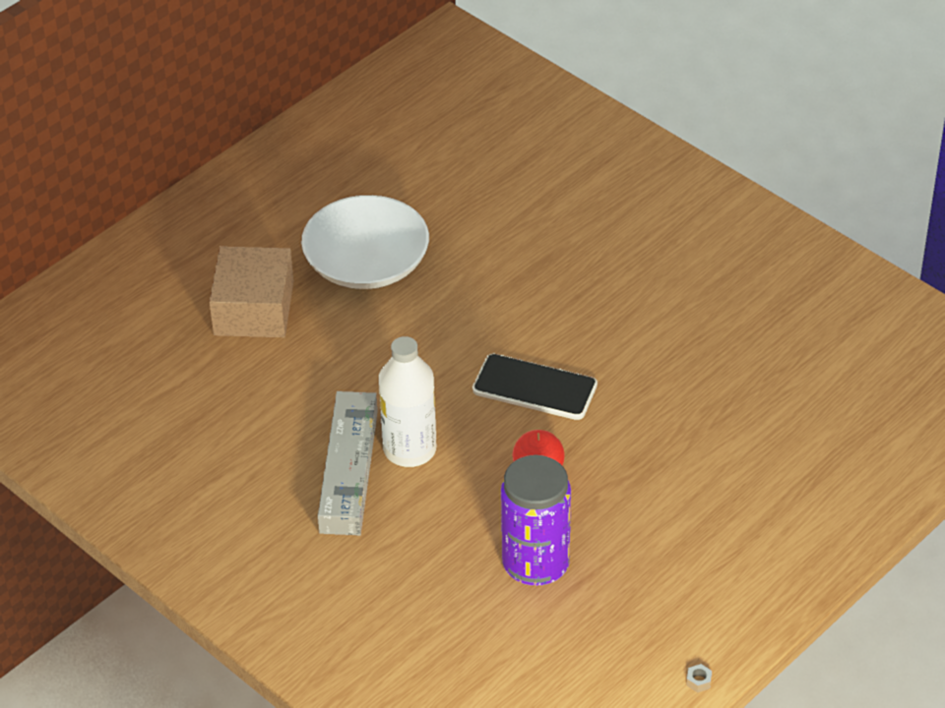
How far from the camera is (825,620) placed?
9.376 feet

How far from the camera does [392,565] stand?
2.916 metres

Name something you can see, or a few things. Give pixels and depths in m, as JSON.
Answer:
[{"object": "box", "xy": [347, 463], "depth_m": 2.981}]

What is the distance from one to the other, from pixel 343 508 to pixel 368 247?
0.468 m

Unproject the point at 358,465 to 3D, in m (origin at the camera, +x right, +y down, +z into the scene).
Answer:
(-0.134, 0.132, 2.978)

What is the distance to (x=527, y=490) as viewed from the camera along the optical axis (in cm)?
279.6

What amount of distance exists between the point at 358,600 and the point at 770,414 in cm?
56.4

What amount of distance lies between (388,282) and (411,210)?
0.127m

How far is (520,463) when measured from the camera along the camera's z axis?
282.3 centimetres

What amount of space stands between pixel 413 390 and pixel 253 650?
13.90 inches

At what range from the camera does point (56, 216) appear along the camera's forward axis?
3.227m

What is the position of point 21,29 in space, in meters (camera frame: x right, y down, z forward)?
(-0.536, -0.387, 3.005)

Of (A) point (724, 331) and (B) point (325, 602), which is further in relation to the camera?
(A) point (724, 331)

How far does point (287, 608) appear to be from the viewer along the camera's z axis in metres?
2.877

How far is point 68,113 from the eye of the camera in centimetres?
314.3

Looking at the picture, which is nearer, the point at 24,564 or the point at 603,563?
the point at 603,563

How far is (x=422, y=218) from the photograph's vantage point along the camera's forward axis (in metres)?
3.257

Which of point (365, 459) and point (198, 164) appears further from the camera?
point (198, 164)
